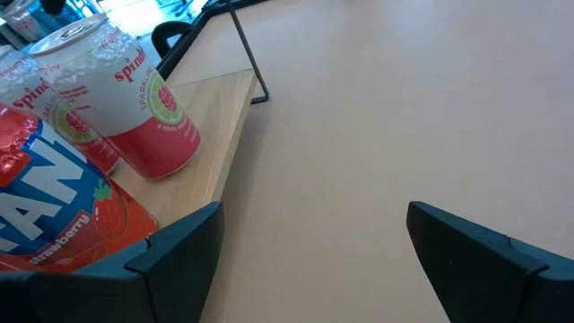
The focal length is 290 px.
In the wrist camera image, does the gripper need to move up or down to point straight at the red strawberry soda can at pixel (73, 219)? Answer in a sentence.
Go down to aim at the red strawberry soda can at pixel (73, 219).
Along the approach direction, how far is the Spindrift can at pixel (96, 67) past the fingertips? Tell me briefly.
0.098 m from the fingertips.
left/right + up/down from the tool axis to the Spindrift can at pixel (96, 67)
Answer in a sentence.
The offset is 0.135 m to the left and 0.051 m up.
After a 0.02 m push forward along its pointing axis, is the end effector still shy of the red strawberry soda can at pixel (73, 219)? Return a boolean.
true
State the lateral offset of the red strawberry soda can at pixel (73, 219) with respect to the gripper tips. Answer in a sentence.
That's 0.123 m to the left.
